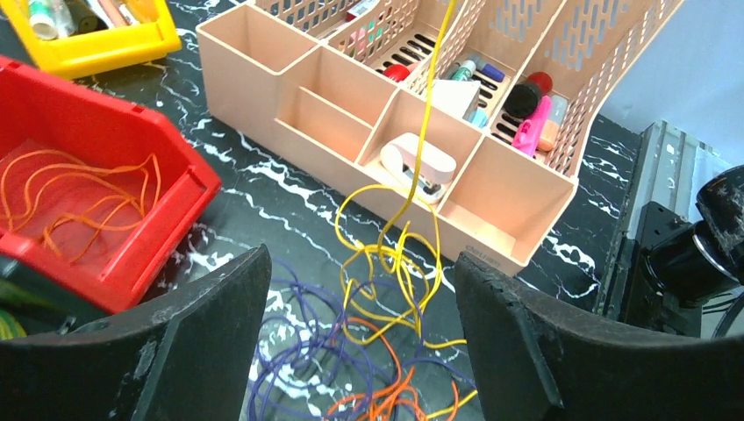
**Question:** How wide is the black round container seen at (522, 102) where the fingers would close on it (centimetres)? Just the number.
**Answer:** 4

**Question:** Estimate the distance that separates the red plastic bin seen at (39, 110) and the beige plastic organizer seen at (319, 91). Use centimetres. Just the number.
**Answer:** 22

